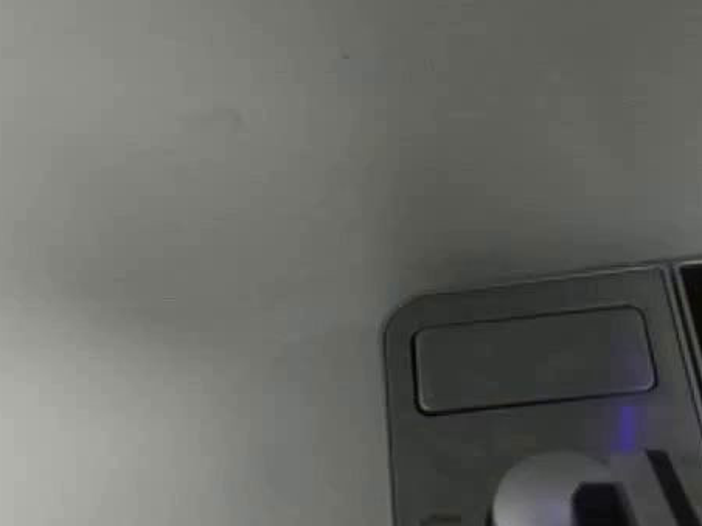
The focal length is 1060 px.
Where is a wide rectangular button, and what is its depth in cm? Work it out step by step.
Pixel: (533, 360)
Opposite edges: (414, 373), (650, 347)
Apparent size = √((650 - 414)² + (373 - 347)²) = 237 px
Actual size ≈ 6.0 cm
Depth = focal length × actual size / apparent size = 1060 × 6.0 / 237 = 26.8 cm
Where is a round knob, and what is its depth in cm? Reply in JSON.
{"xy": [536, 511], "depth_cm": 23.0}
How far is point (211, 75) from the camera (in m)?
0.232
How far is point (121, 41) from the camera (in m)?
0.223
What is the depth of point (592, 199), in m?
0.273
